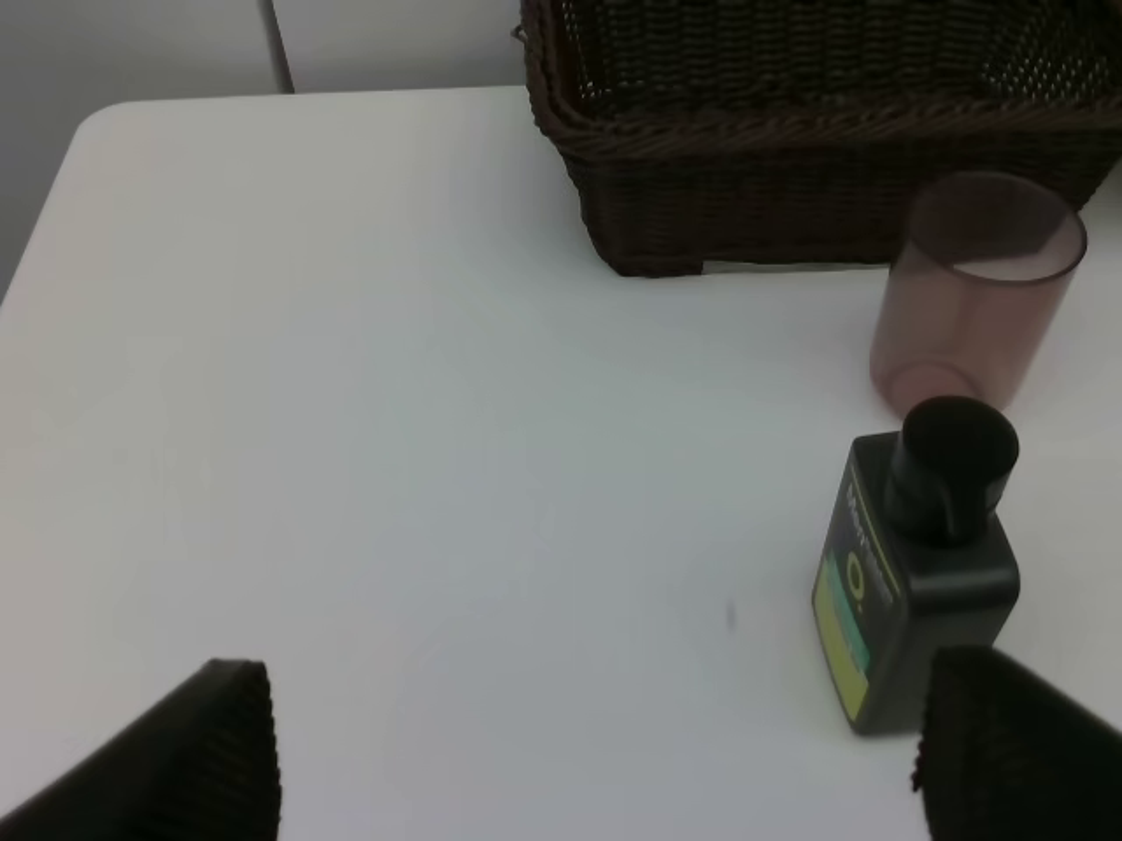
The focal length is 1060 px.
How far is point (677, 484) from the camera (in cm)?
46.1
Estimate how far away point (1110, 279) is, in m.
0.539
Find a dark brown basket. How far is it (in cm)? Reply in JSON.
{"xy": [824, 158], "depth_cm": 47.7}
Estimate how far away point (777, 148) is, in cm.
46.2
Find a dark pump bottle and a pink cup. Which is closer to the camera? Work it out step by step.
Dark pump bottle: pixel (917, 586), depth ≈ 31.3 cm
Pink cup: pixel (973, 289), depth ≈ 40.8 cm
Comparison: 31.3 < 40.8
Closer: dark pump bottle
